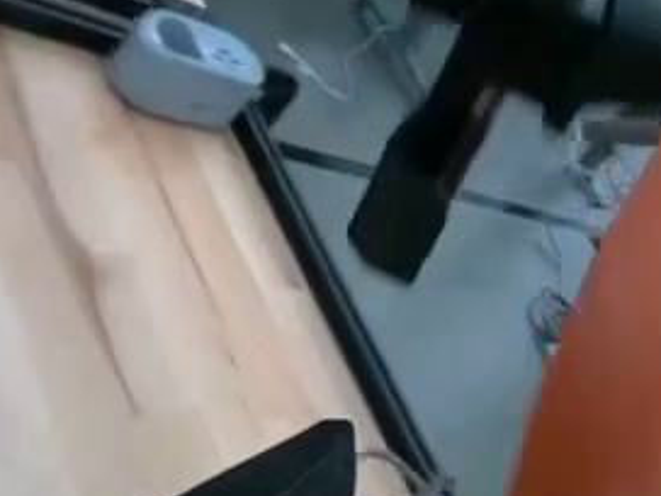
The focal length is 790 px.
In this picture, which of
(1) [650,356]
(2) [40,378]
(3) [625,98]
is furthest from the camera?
(2) [40,378]

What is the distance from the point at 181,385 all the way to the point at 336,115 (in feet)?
7.04

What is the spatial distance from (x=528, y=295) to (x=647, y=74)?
2.73 m

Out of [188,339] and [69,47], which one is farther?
[69,47]

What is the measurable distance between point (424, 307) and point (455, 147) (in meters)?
2.15

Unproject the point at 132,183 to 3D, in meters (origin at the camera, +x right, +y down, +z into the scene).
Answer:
(-0.127, -0.041, 0.573)

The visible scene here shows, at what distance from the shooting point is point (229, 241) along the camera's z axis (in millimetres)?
597

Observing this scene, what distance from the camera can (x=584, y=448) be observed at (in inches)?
5.02

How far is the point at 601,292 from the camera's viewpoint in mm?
135

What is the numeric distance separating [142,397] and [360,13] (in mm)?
2985

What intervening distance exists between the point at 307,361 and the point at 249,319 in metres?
0.05

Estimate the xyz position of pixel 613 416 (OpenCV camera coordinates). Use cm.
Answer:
(4.7, 2.8, 12.6)

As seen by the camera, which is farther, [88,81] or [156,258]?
[88,81]

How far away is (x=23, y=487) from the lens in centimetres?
38.9

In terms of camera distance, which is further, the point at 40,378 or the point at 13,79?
the point at 13,79

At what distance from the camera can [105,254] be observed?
0.52m

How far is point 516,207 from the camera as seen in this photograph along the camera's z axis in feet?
10.32

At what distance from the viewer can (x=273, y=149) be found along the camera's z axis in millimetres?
687

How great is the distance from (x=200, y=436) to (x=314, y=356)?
12.6 centimetres

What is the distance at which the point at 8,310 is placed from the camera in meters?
0.45

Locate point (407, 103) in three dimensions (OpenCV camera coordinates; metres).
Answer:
(0.296, -0.535, 2.997)

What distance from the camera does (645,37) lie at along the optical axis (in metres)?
0.15

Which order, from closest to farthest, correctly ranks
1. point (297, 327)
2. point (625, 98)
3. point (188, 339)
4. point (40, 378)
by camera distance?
point (625, 98)
point (40, 378)
point (188, 339)
point (297, 327)
